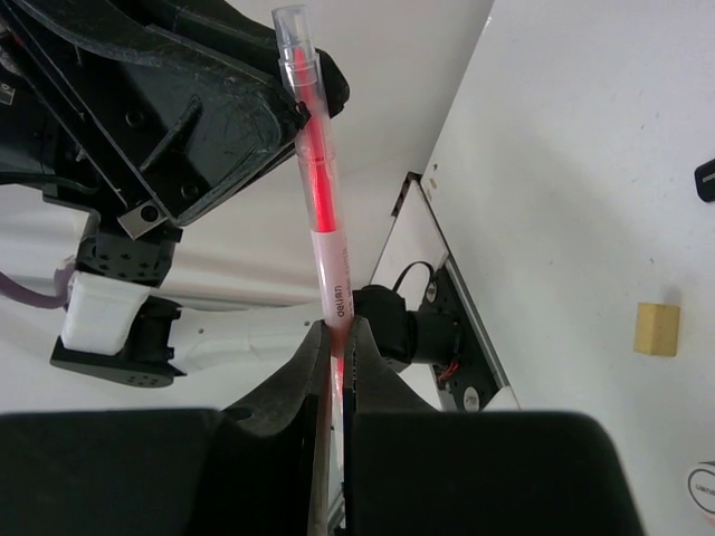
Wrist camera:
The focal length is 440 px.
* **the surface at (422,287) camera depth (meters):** 0.647
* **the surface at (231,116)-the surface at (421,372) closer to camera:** surface at (231,116)
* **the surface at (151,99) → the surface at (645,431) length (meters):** 0.338
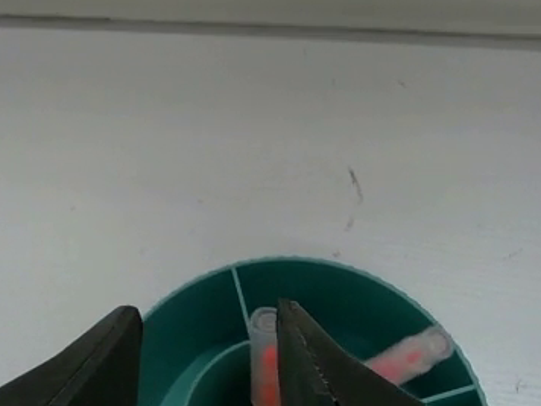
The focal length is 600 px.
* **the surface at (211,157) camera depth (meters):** 0.402
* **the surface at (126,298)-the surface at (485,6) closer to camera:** surface at (126,298)
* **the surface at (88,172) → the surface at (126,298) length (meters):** 0.103
